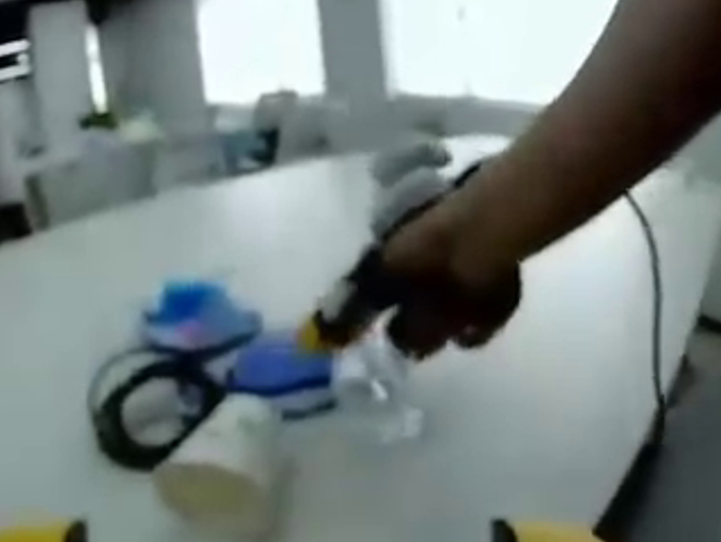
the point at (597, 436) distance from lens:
0.34 m
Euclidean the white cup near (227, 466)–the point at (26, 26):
6.32 m
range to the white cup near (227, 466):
0.24 m
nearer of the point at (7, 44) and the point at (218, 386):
the point at (218, 386)
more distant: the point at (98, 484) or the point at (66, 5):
the point at (66, 5)
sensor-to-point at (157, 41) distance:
4.88 m
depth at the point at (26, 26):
4.20 m
